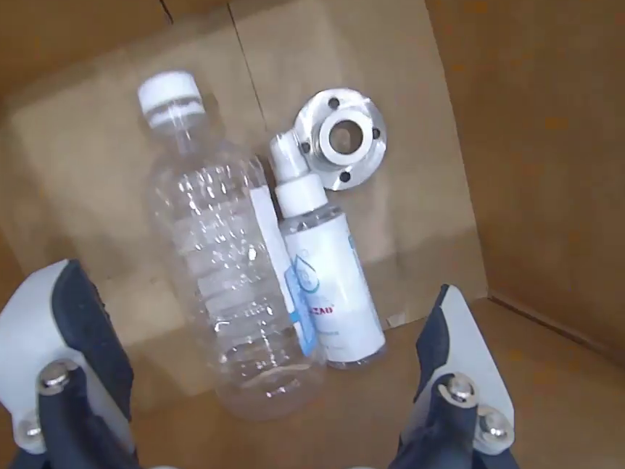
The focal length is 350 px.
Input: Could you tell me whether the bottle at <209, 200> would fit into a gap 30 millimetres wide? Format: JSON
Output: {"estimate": false}
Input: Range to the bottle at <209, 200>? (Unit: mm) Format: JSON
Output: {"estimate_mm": 169}
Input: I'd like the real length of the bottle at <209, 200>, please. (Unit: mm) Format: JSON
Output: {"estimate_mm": 187}
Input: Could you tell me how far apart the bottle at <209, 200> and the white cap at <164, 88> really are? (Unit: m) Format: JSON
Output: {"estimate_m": 0.06}
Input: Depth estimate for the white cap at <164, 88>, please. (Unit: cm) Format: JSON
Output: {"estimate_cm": 16}
